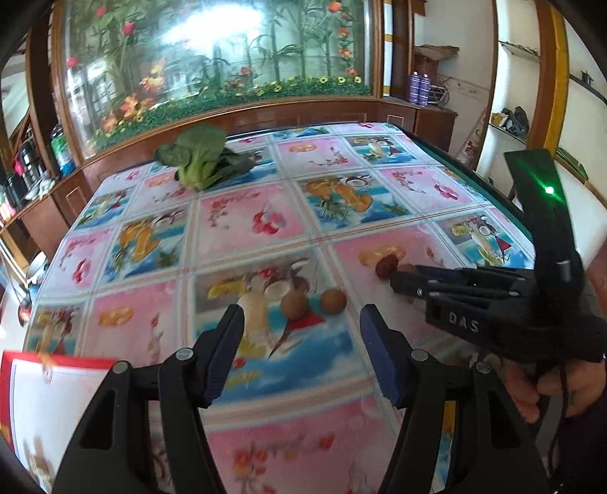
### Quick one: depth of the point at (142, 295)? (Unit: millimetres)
Roughly 194 mm from the viewpoint.

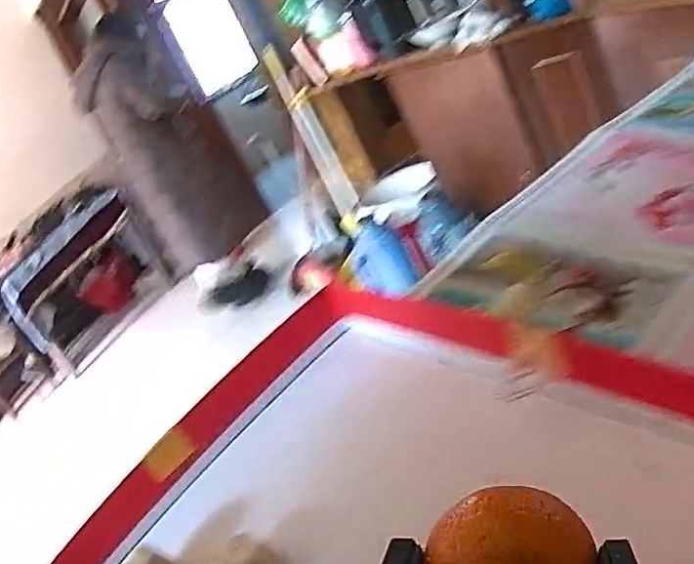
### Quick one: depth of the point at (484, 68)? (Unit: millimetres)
Roughly 1333 mm from the viewpoint.

